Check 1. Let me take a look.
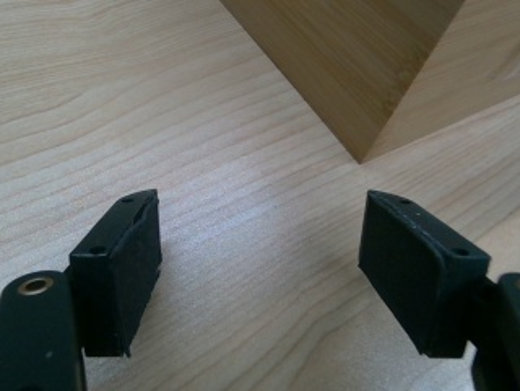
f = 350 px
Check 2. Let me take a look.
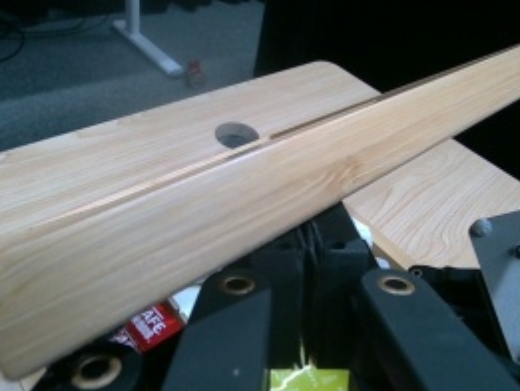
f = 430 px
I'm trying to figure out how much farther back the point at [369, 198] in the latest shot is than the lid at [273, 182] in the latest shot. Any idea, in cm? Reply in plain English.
Close to 37.1 centimeters.

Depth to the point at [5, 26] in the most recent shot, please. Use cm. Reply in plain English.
Estimated at 181.5 centimeters.

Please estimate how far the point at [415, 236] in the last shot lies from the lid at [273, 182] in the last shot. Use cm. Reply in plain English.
~37.7 centimeters

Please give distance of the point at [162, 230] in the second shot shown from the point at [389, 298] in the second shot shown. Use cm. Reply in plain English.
About 3.6 centimeters apart.

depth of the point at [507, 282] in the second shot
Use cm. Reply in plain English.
Looks like 13.7 centimeters.

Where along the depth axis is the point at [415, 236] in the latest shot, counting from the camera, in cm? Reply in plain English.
Depth: 41.8 centimeters.

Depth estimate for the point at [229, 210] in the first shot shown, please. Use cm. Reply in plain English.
The camera is 11.7 centimeters from the point at [229, 210] in the first shot shown.

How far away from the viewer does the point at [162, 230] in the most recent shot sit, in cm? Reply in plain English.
Close to 6.2 centimeters.

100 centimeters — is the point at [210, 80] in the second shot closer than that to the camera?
no

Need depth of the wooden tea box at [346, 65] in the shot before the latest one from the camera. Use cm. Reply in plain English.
12.2 centimeters.

